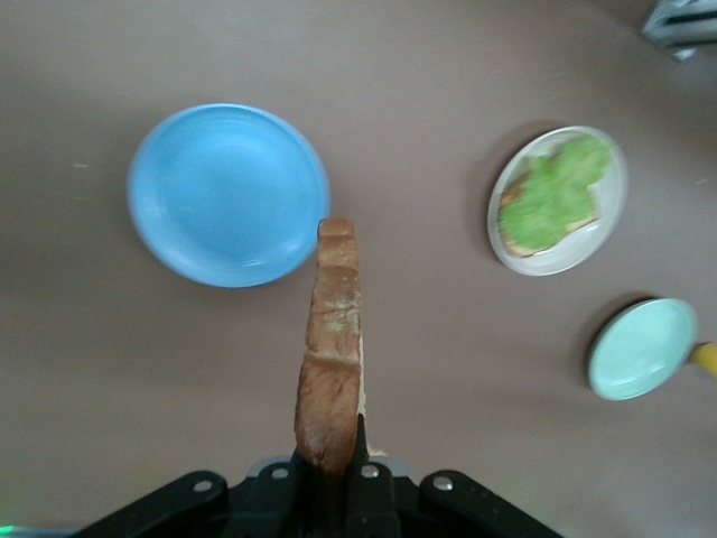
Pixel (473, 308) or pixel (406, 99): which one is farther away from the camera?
As for pixel (473, 308) and pixel (406, 99), the farther away is pixel (473, 308).
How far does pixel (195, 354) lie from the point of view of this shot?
Pixel (195, 354) lies at roughly 54.7cm from the camera.
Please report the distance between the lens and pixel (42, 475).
Relative to the camera, pixel (42, 475) sits at a depth of 56.0cm.
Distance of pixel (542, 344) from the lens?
Pixel (542, 344) has a depth from the camera of 69.6cm.
